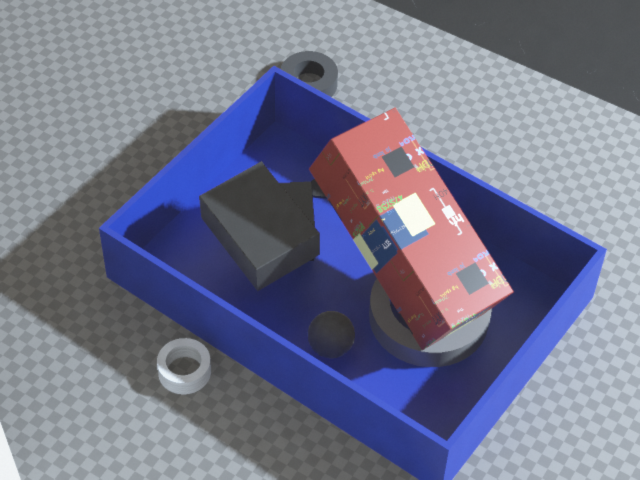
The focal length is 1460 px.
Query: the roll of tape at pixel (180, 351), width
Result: 0.05m
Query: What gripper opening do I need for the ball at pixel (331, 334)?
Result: 0.04m
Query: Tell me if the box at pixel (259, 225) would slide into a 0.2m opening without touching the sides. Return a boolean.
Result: true
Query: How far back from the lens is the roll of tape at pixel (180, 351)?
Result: 1.32m
